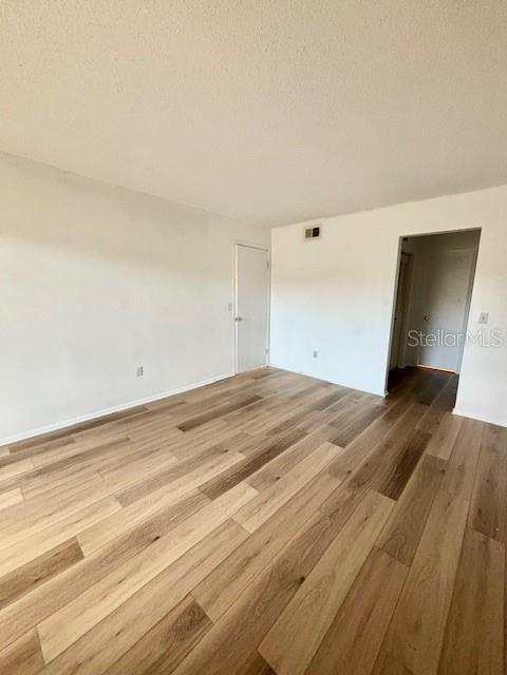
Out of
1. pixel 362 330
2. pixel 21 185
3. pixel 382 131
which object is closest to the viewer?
pixel 382 131

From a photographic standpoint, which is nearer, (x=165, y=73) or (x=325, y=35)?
(x=325, y=35)

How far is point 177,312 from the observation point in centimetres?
355

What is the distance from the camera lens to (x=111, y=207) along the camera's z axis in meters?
2.83

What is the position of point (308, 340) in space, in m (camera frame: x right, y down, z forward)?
(0.89, 0.04, 4.39)

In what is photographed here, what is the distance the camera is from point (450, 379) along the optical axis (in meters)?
4.37

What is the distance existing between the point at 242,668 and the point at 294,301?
401cm

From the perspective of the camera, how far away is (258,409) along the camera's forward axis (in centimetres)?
318

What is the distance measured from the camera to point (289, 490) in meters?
1.91

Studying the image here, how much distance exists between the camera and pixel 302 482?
200cm

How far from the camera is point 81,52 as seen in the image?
1270 millimetres

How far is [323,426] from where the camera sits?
2812mm

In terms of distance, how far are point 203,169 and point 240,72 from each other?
118cm

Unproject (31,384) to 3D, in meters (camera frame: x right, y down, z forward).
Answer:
(-2.04, 0.43, 2.52)

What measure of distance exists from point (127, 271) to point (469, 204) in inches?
146

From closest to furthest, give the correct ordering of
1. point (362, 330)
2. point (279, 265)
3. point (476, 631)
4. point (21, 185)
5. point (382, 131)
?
1. point (476, 631)
2. point (382, 131)
3. point (21, 185)
4. point (362, 330)
5. point (279, 265)

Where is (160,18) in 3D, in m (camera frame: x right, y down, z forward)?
(-0.38, -1.29, 1.11)

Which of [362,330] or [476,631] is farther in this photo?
[362,330]

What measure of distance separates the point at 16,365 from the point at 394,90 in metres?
3.39

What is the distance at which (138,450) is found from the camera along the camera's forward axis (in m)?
2.37

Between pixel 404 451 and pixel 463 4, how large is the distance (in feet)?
8.80

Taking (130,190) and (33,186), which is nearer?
(33,186)

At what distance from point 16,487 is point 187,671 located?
1.69 m
